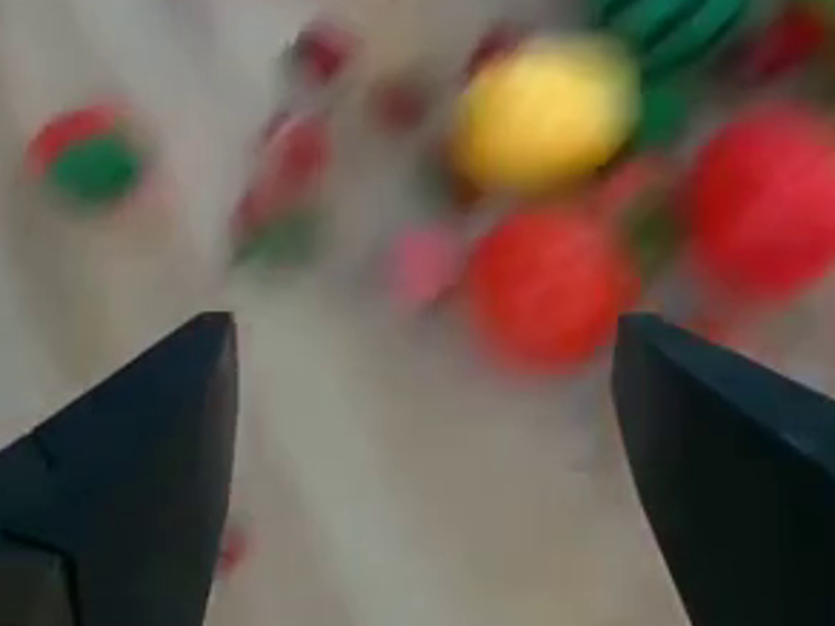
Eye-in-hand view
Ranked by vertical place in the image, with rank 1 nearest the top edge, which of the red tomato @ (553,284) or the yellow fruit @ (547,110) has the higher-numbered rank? the red tomato
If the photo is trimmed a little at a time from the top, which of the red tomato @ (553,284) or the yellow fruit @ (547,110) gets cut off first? the yellow fruit
